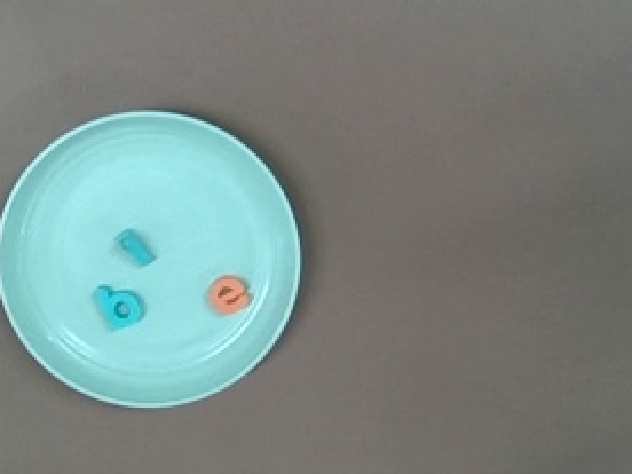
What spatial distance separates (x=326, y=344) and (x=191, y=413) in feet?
0.350

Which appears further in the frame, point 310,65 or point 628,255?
point 628,255

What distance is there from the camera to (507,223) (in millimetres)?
617

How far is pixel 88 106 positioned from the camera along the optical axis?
574 mm

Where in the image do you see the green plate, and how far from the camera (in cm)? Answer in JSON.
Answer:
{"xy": [74, 188], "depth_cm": 57.6}

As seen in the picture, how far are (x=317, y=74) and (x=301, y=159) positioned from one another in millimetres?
57

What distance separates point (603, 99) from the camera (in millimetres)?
606

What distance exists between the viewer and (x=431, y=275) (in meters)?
0.619

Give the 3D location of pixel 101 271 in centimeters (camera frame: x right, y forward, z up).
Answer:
(-14.5, 59.0, -2.3)

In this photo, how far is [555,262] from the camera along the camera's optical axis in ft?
2.053

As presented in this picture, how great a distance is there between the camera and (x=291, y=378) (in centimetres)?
62.6

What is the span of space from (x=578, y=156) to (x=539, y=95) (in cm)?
5.1

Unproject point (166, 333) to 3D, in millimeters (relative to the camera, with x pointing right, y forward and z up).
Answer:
(-103, 603, -65)

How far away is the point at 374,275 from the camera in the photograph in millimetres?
616

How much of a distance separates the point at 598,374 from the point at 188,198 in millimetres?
314

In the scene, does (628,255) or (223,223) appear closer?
(223,223)

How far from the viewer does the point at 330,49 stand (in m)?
0.582
